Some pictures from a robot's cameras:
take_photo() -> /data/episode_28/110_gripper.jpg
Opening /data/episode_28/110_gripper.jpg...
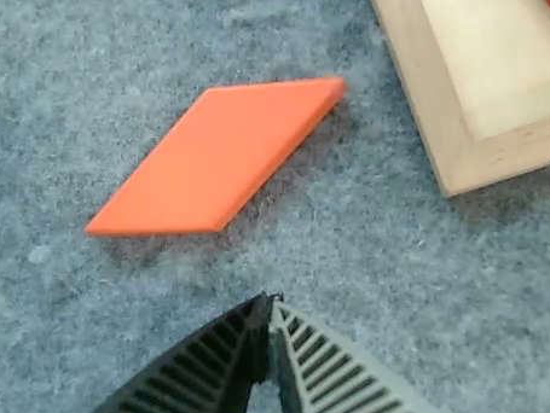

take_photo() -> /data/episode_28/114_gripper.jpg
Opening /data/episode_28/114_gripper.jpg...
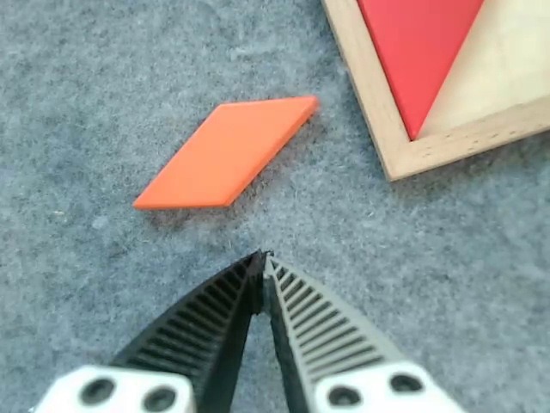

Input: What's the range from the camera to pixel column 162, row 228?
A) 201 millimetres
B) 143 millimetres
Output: B
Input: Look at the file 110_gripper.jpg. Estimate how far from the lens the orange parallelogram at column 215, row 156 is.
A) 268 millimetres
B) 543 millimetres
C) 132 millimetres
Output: C
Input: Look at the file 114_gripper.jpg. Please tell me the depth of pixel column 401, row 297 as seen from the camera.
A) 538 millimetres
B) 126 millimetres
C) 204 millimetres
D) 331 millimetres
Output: B
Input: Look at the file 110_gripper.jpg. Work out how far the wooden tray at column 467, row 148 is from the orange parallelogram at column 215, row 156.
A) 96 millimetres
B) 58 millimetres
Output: B
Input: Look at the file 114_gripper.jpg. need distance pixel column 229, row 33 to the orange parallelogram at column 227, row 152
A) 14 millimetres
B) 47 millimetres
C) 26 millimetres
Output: B
